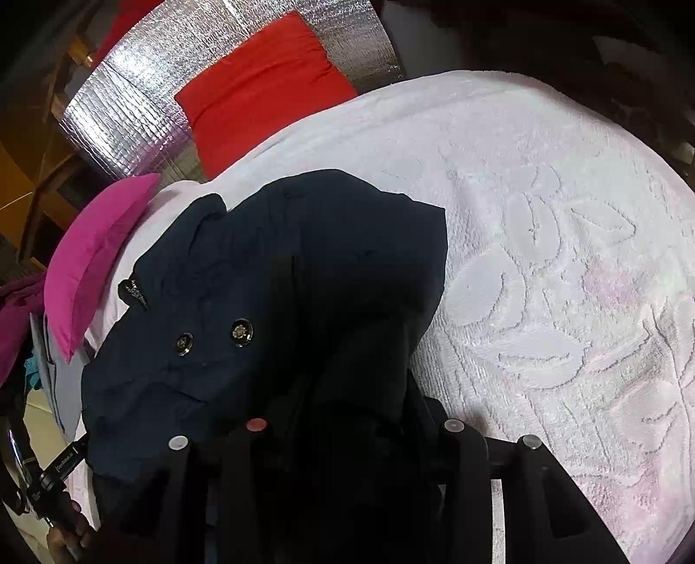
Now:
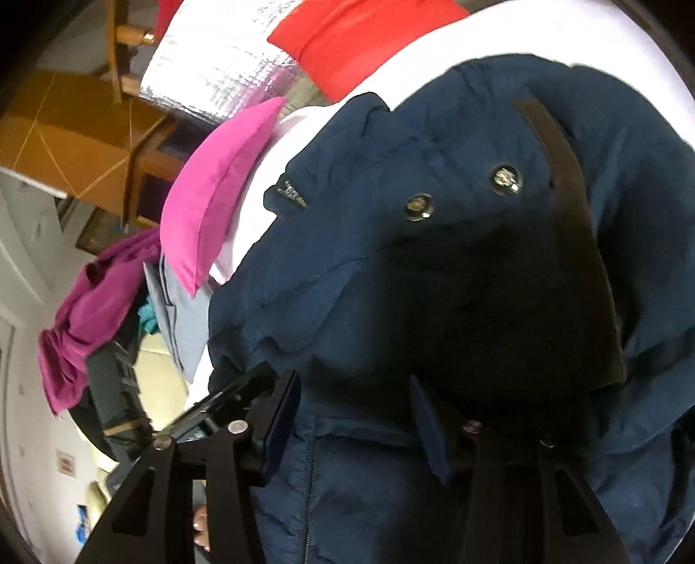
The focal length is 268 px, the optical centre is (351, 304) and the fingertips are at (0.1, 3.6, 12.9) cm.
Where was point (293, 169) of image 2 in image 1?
[140, 269]
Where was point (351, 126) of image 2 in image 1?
[187, 232]
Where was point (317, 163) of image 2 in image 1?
[157, 266]
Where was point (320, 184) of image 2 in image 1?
[155, 289]
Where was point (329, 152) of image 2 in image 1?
[167, 257]
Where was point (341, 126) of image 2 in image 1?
[180, 231]
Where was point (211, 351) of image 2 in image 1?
[83, 419]
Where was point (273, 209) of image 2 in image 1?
[126, 301]
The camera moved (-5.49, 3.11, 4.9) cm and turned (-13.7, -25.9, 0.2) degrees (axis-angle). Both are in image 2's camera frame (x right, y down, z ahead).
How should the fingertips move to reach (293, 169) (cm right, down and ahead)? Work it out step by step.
Match in image 1: (140, 269)
Lens distortion: too large to triangulate
Estimated depth ≈ 22.4 cm
Right of the camera ≈ -5.5 cm
Down from the camera ≈ -12.7 cm
From the fingertips = (right, down, depth) - fingertips = (-5.5, -12.7, 22.4) - (0.1, 3.6, 12.9) = (-5.6, -16.3, 9.5) cm
Would closing now pinch that exact spot? no
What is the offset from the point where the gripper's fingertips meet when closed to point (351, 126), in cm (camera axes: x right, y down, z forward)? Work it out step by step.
Match in image 1: (187, 232)
Lens distortion: too large to triangulate
Estimated depth ≈ 19.8 cm
Right of the camera ≈ -0.1 cm
Down from the camera ≈ -15.8 cm
From the fingertips = (right, down, depth) - fingertips = (-0.1, -15.8, 19.8) - (0.1, 3.6, 12.9) = (-0.2, -19.4, 6.9) cm
Would closing now pinch that exact spot? no
